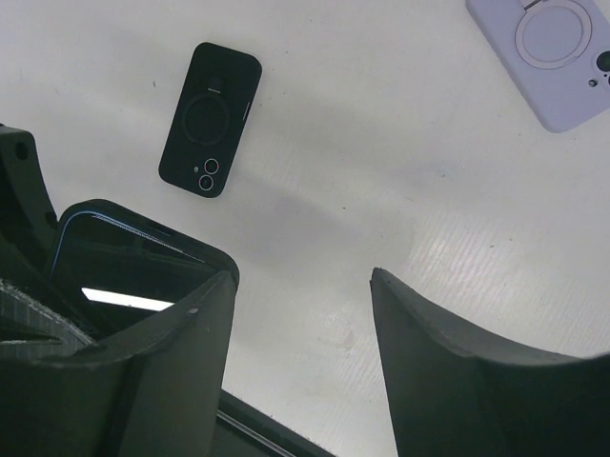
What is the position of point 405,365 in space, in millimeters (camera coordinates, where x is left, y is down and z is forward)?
(-26, 35, 98)

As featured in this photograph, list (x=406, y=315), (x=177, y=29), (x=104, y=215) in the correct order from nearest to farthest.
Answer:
(x=406, y=315)
(x=104, y=215)
(x=177, y=29)

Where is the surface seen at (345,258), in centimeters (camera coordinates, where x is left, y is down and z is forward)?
(-3.8, 2.4, 36.4)

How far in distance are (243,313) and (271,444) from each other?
143 mm

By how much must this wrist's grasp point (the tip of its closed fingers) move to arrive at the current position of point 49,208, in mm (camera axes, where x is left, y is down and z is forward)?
(116, -29, 18)

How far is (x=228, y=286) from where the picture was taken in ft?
0.440

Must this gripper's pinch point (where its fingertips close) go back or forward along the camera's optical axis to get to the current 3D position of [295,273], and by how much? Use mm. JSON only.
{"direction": "forward", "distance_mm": 227}

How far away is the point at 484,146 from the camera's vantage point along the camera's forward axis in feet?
1.082

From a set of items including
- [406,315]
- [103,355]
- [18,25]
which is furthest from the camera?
[18,25]

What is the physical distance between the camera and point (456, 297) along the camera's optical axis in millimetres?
343

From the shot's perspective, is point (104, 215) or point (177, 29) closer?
point (104, 215)

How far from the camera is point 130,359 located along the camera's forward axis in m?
0.064

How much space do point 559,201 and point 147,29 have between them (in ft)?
1.451

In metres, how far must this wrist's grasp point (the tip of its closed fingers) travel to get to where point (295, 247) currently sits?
0.225

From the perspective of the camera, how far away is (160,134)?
1.313 feet

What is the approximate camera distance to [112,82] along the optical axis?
0.410m

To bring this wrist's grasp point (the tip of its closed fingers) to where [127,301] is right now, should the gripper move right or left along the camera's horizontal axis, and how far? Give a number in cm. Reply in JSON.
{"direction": "left", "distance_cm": 7.4}

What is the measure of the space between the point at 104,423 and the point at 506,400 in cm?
6.0

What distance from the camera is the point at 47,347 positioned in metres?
0.150

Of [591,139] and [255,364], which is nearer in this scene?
[591,139]

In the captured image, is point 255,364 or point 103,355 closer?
point 103,355

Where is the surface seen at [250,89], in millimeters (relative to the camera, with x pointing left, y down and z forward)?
(56, -143, 370)

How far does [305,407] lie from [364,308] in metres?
0.123

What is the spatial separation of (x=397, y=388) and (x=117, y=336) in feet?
0.250

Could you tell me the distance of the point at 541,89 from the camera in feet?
1.011

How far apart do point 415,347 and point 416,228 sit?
0.271 metres

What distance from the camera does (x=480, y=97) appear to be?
32.8 cm
